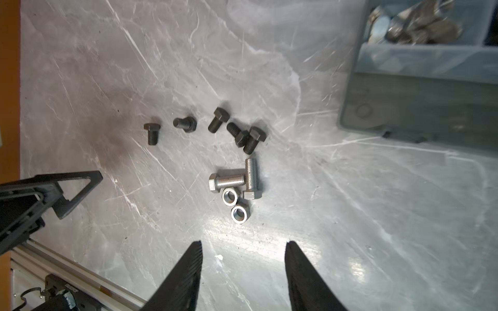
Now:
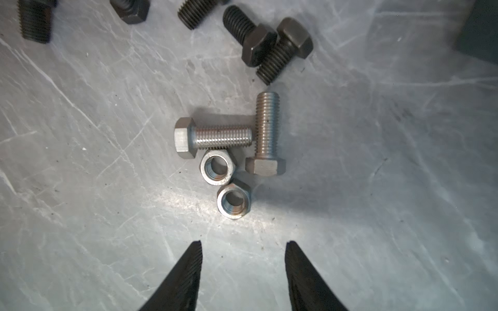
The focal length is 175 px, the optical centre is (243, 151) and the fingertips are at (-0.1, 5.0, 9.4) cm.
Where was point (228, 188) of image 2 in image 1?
[236, 207]
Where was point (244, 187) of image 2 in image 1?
[244, 206]
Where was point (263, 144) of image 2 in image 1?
[249, 184]
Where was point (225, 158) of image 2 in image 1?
[233, 192]
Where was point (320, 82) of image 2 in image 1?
[276, 149]
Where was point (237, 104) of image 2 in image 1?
[238, 163]
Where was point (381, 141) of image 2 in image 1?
[313, 176]
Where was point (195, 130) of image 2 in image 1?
[218, 179]
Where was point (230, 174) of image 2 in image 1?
[236, 199]
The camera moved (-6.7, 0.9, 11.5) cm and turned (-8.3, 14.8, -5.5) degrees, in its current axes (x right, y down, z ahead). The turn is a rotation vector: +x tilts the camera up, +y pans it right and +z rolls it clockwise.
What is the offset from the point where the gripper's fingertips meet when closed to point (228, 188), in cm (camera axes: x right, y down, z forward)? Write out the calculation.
Same point in image 1: (236, 207)
Lens distortion: small
Corrected for the turn = (236, 207) rotated by (8.3, -14.8, 5.5) degrees = (186, 179)
Shift in x = 186 - 228 = -42 px
Pixels from centre = 186 - 243 = -57 px
Depth = (focal length * move right - pixels from centre * move ahead) / shift = (175 * (-6.7) - (-57) * 11.5) / (-42) = (-1172.5 - (-655.5)) / (-42) = -517 / (-42) = 12.3 cm
Right of the camera = (x - centre x) * depth / focal length = (228 - 243) * 12.3 / 175 = -1.1 cm
Down from the camera = (y - centre y) * depth / focal length = (188 - 151) * 12.3 / 175 = 2.6 cm
From the fingertips = (right, down, depth) - fingertips = (-1.1, 2.6, 12.3) - (-0.1, 5.0, 9.4) = (-1.0, -2.4, 2.9) cm
Is that point where the fingertips would close? no
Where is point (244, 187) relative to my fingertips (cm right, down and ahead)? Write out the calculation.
Same point in image 1: (244, 206)
Lens distortion: small
Corrected for the turn = (244, 206) rotated by (8.3, -14.8, 5.5) degrees = (194, 178)
Shift in x = 194 - 244 = -50 px
Pixels from centre = 194 - 243 = -49 px
Depth = (focal length * move right - pixels from centre * move ahead) / shift = (175 * (-6.7) - (-49) * 11.5) / (-50) = (-1172.5 - (-563.5)) / (-50) = -609 / (-50) = 12.2 cm
Right of the camera ≈ 0.1 cm
Down from the camera ≈ 2.3 cm
From the fingertips = (right, down, depth) - fingertips = (0.1, 2.3, 12.2) - (-0.1, 5.0, 9.4) = (0.2, -2.7, 2.8) cm
Is that point where the fingertips would close? no
